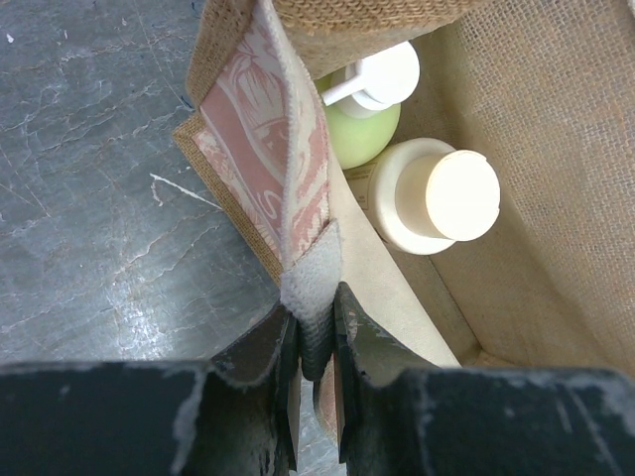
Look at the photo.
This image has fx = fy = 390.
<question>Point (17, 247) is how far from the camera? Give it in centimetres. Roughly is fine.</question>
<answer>27 cm</answer>
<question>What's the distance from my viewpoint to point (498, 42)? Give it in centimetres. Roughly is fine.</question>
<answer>18 cm</answer>
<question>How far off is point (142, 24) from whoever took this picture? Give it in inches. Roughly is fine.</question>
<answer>11 in</answer>
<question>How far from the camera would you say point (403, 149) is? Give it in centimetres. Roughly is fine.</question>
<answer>22 cm</answer>
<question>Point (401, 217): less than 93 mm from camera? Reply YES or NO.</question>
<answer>NO</answer>
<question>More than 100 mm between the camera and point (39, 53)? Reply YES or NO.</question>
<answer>YES</answer>
